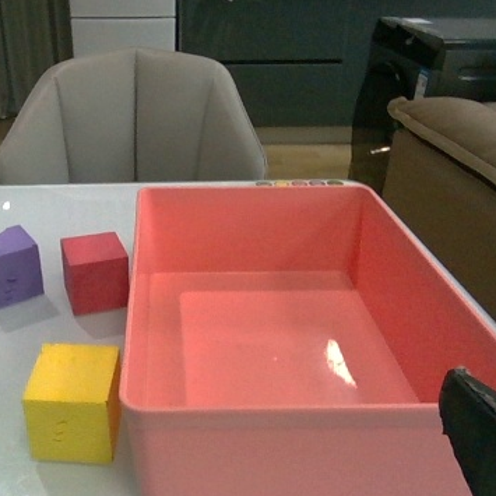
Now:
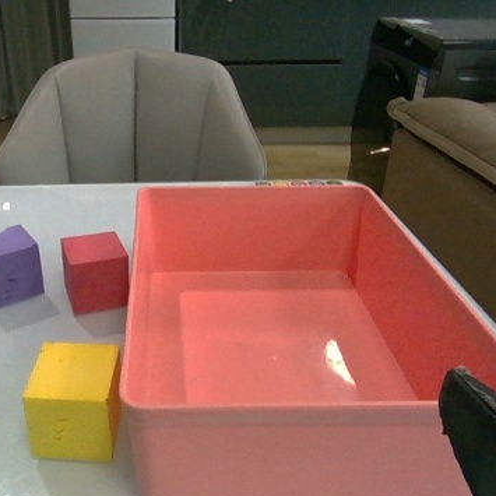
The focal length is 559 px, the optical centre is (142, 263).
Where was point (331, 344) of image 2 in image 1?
[332, 345]
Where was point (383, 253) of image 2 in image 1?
[384, 254]
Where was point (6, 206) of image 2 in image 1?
[6, 206]
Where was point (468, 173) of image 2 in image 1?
[469, 173]
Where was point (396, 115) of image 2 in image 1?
[396, 114]
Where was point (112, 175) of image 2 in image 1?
[112, 175]
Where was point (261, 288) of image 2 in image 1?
[262, 289]
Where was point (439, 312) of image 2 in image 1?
[441, 313]
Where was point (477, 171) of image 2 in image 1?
[477, 171]
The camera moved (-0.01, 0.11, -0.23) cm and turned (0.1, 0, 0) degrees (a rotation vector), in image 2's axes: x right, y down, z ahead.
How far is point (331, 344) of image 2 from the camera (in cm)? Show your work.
Match in image 1: (332, 345)
Lens distortion: small
Corrected for the turn = (332, 345) rotated by (-0.1, 0, 0) degrees = (332, 346)
Shift in y = 346 − 344 = 2 px, too small to triangulate
Depth by eye ≈ 52.1 cm
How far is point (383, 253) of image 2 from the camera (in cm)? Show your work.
Match in image 1: (384, 254)
Lens distortion: small
Corrected for the turn = (384, 254) rotated by (-0.1, 0, 0) degrees = (384, 255)
Shift in y = 255 − 253 = 2 px, too small to triangulate
Depth by eye ≈ 53.5 cm
